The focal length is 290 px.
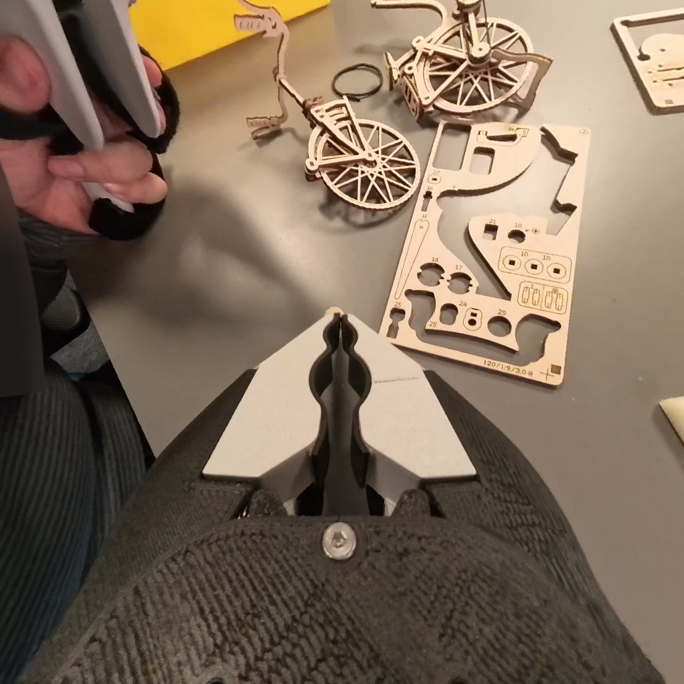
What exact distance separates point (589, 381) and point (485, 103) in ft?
0.59

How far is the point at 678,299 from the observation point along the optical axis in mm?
145

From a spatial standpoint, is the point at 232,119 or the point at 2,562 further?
the point at 232,119

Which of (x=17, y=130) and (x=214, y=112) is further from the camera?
(x=214, y=112)

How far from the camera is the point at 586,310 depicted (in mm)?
149

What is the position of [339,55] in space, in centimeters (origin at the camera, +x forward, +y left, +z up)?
(23.1, 0.2, 23.1)

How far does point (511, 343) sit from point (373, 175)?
0.417ft

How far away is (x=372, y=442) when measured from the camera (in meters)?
0.07

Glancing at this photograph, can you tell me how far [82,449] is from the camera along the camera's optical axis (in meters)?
0.17

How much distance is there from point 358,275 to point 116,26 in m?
0.14

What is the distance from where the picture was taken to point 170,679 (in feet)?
0.12

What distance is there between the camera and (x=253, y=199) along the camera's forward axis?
0.20m

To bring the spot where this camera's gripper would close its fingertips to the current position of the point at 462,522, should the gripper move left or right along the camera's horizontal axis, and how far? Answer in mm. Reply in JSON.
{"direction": "right", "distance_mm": 24}

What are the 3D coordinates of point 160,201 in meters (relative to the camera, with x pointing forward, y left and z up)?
(0.197, 0.125, 0.096)

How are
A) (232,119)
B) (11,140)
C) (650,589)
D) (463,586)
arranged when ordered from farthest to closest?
(232,119) → (11,140) → (650,589) → (463,586)

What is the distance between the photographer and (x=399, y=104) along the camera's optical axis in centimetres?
20.7

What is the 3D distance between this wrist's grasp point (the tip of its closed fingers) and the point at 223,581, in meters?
0.12

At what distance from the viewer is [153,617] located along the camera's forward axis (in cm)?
4.2

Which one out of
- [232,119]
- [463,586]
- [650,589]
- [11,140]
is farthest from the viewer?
[232,119]

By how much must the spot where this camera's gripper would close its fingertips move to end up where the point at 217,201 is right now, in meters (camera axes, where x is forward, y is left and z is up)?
(0.047, 0.086, 0.084)

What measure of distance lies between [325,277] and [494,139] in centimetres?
14.5

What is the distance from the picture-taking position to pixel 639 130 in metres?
0.18

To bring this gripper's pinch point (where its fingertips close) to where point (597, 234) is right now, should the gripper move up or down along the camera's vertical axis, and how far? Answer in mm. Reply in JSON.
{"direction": "up", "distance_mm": 47}

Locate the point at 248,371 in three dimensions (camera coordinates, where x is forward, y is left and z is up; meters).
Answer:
(0.096, 0.031, -0.010)

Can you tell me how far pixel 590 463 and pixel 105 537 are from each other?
0.840 ft

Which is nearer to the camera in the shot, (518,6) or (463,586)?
(463,586)

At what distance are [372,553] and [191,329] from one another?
16.2 cm
